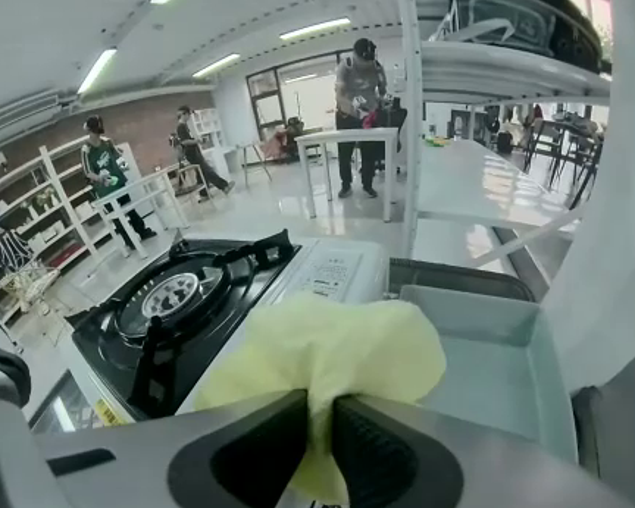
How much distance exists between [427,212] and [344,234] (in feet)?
4.145

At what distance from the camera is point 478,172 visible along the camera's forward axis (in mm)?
872

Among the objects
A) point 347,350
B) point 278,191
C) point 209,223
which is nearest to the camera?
point 347,350

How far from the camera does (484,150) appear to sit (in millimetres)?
1339

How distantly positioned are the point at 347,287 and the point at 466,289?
20.6 centimetres

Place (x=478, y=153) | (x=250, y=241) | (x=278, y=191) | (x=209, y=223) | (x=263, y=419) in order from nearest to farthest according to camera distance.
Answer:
(x=263, y=419) → (x=250, y=241) → (x=478, y=153) → (x=209, y=223) → (x=278, y=191)

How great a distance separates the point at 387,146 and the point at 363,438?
1.913 m

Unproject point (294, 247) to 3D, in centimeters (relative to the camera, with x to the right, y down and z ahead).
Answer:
(-2.5, -0.8, 24.4)

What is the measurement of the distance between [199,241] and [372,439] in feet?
1.063

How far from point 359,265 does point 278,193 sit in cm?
316.2

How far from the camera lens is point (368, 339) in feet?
0.353

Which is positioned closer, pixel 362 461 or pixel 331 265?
pixel 362 461

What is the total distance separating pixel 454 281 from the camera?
0.931ft

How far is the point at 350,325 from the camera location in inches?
4.44

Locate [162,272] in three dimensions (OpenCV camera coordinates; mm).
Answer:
(-199, 19, 252)

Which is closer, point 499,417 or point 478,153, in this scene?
point 499,417

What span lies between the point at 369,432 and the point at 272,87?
19.194ft

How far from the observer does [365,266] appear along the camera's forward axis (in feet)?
0.646

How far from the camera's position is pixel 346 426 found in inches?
3.09

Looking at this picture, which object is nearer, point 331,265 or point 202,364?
point 202,364

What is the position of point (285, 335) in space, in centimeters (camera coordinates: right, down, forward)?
(-1.8, 4.6, 11.8)

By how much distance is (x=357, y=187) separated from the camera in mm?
2869

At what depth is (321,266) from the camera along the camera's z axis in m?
0.205
